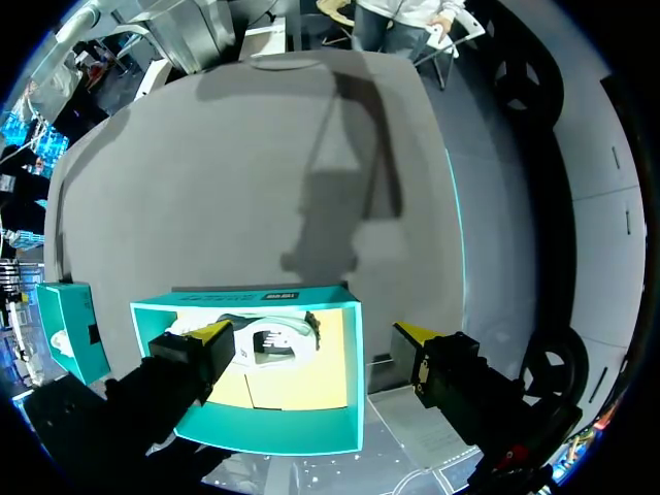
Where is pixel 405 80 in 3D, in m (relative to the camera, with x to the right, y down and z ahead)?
(0.223, -0.447, 0.431)

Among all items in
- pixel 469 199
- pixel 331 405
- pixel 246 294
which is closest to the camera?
pixel 246 294

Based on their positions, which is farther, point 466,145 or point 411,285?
point 466,145

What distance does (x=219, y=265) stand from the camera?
0.40 metres

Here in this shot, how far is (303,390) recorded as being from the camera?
1.279ft

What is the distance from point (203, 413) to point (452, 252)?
67.3 cm

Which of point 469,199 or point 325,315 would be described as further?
point 469,199

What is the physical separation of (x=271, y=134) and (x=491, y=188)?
1735 millimetres

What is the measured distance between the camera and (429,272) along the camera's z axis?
417 millimetres

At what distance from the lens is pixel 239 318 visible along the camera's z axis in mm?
330

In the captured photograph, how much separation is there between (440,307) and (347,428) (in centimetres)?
32.3

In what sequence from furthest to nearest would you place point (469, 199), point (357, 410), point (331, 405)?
point (469, 199), point (331, 405), point (357, 410)

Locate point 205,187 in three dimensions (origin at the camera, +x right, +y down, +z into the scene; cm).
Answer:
(-24.7, -12.6, 40.1)

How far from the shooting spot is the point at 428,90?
1.33 metres

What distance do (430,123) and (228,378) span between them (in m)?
0.76

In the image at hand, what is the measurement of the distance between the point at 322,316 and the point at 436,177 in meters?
0.39

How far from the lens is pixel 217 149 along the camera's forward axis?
15.93 inches

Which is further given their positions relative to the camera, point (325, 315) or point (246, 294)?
point (325, 315)

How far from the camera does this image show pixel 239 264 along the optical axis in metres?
0.40

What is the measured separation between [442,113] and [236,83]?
1.64m

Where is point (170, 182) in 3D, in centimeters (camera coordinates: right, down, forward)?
(-35.1, -14.9, 39.8)

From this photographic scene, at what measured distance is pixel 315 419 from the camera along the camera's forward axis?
0.35 metres

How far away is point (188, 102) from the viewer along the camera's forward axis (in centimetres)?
40.4
